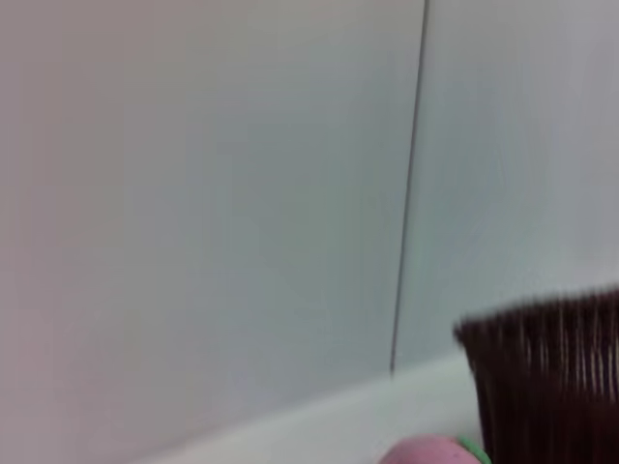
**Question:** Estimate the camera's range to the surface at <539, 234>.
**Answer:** approximately 65.0 cm

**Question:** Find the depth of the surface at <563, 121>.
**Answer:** approximately 61.4 cm

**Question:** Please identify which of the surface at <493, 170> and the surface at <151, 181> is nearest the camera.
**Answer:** the surface at <151, 181>

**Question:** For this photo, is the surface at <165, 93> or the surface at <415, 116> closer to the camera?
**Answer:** the surface at <165, 93>

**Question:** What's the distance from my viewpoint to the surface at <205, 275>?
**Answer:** approximately 43.5 cm

